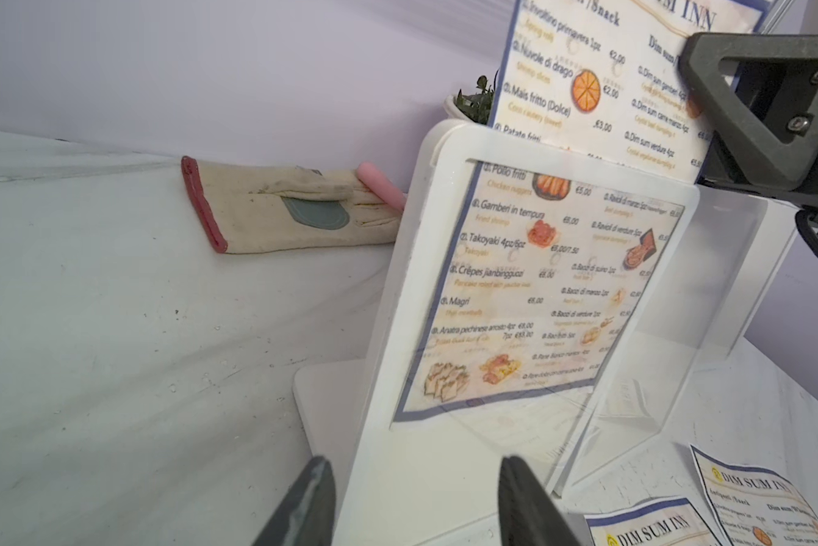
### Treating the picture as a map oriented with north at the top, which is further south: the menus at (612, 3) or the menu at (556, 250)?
The menu.

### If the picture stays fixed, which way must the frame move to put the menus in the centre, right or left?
Right.

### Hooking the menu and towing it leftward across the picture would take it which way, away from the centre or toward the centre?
Toward the centre.

